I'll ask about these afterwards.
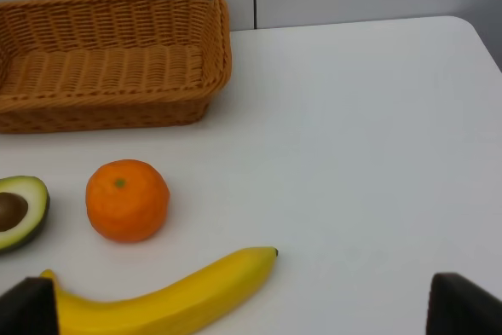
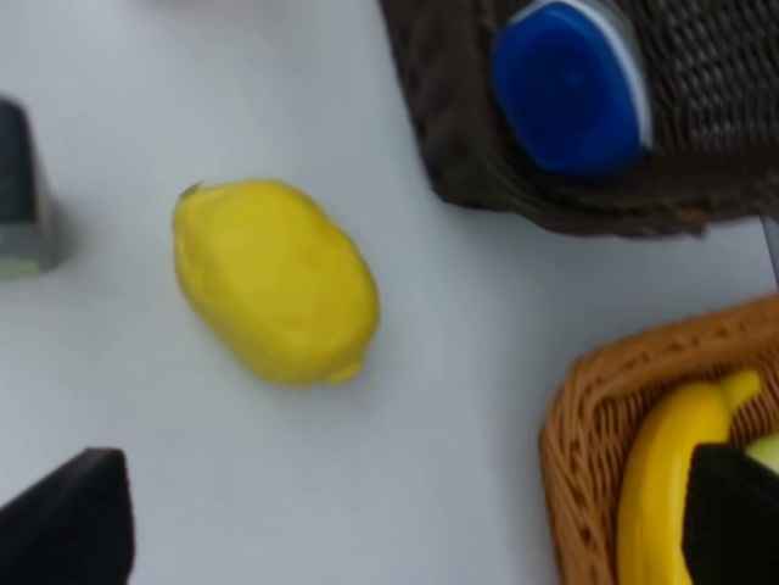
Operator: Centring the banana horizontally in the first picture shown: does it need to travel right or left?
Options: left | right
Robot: right
